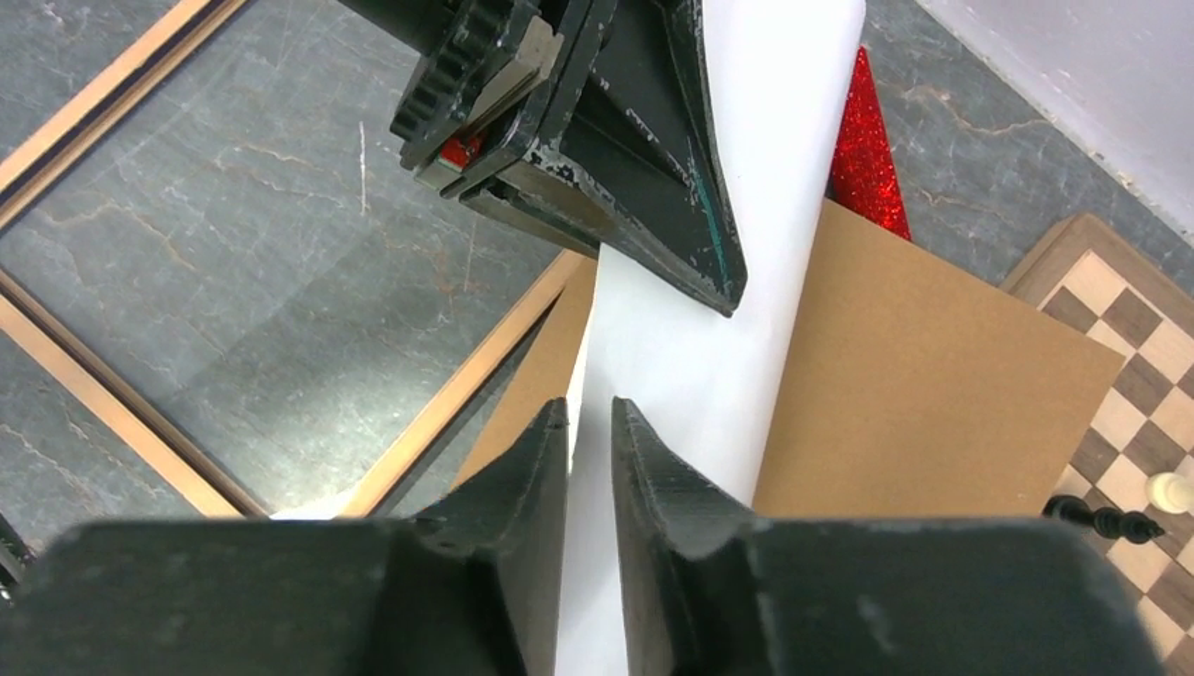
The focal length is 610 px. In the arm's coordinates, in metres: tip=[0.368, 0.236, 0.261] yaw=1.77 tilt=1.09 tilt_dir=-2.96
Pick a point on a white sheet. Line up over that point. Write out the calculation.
White sheet: pixel (686, 359)
Going straight down, the gripper lands at: (587, 417)
Offset right in the image ~ 0.030 m
Offset up in the image ~ 0.017 m
Image right, in the arm's axes = (cos(yaw), sin(yaw)) = (cos(1.77), sin(1.77)) = (-0.198, 0.980)
Image up, in the arm's axes = (-sin(yaw), cos(yaw)) = (-0.980, -0.198)
Move = offset right * image right + offset up * image up = 0.030 * (-0.198, 0.980) + 0.017 * (-0.980, -0.198) = (-0.023, 0.026) m
New position = tip + move = (0.368, 0.236) + (-0.023, 0.026) = (0.345, 0.262) m
Length of the move = sqrt((-0.023)**2 + 0.026**2) = 0.035 m
Lined up to begin with (within 0.02 m)? 0.035 >= 0.02, so no
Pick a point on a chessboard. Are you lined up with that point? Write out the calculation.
Chessboard: pixel (1083, 278)
Going straight down, the gripper lands at: (587, 417)
Offset right in the image ~ 0.329 m
Offset up in the image ~ 0.106 m
Image right, in the arm's axes = (cos(yaw), sin(yaw)) = (cos(1.77), sin(1.77)) = (-0.198, 0.980)
Image up, in the arm's axes = (-sin(yaw), cos(yaw)) = (-0.980, -0.198)
Move = offset right * image right + offset up * image up = 0.329 * (-0.198, 0.980) + 0.106 * (-0.980, -0.198) = (-0.169, 0.301) m
New position = tip + move = (0.368, 0.236) + (-0.169, 0.301) = (0.199, 0.537) m
Length of the move = sqrt((-0.169)**2 + 0.301**2) = 0.345 m
Lined up (within 0.02 m)? 0.345 >= 0.02, so no
